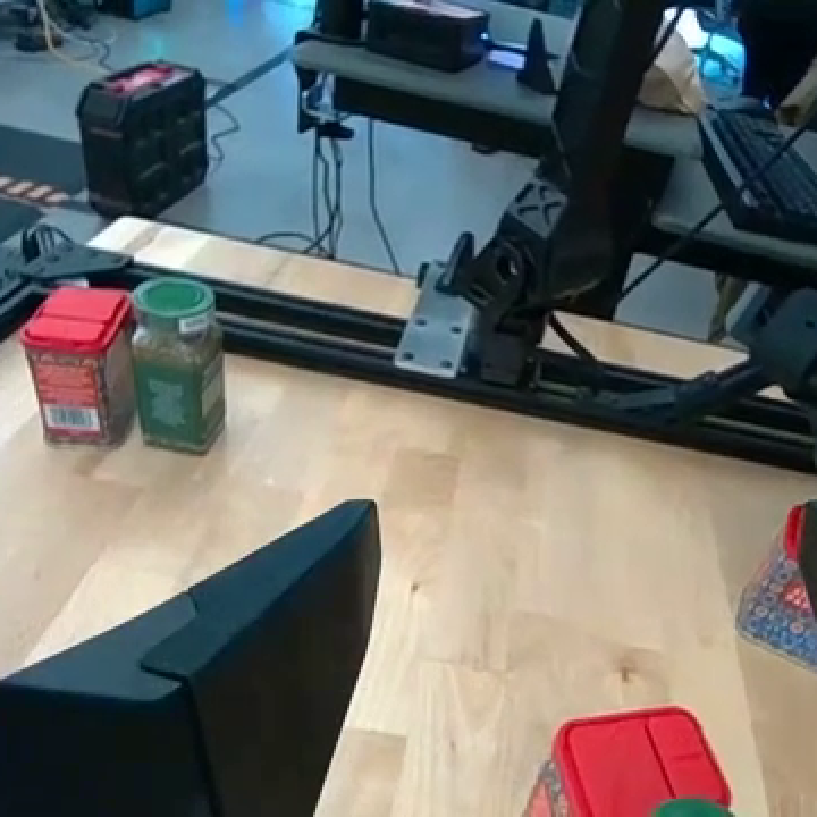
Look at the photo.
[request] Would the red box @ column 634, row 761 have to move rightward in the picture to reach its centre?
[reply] no
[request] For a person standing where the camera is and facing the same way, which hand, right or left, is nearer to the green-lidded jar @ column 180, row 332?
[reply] left
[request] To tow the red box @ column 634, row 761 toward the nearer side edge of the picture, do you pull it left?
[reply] no
